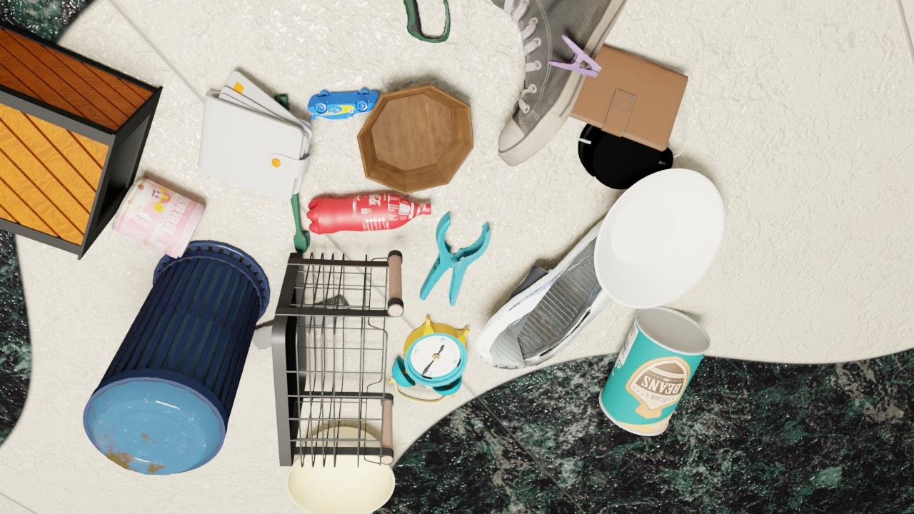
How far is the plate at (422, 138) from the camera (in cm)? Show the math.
Endpoints: (356, 138), (473, 138)
Actual size ≈ 12.6 cm
Size in pixels = 473 - 356 = 117 px
Focal length ≈ 660 px
Depth = focal length × actual size / size in pixels = 660 × 12.6 / 117 = 71.1 cm
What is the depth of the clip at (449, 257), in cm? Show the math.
Endpoints: (447, 211), (425, 298)
Actual size ≈ 11.2 cm
Size in pixels = √((447 - 425)² + (298 - 211)²) = 90 px
Depth = focal length × actual size / size in pixels = 660 × 11.2 / 90 = 82.1 cm
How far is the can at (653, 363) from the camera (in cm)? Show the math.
Endpoints: (682, 312), (623, 429)
Actual size ≈ 17.6 cm
Size in pixels = √((682 - 623)² + (429 - 312)²) = 131 px
Depth = focal length × actual size / size in pixels = 660 × 17.6 / 131 = 88.7 cm
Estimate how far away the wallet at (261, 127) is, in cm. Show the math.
Endpoints: (202, 115), (309, 155)
Actual size ≈ 12.0 cm
Size in pixels = √((309 - 202)² + (155 - 115)²) = 114 px
Depth = focal length × actual size / size in pixels = 660 × 12.0 / 114 = 69.5 cm
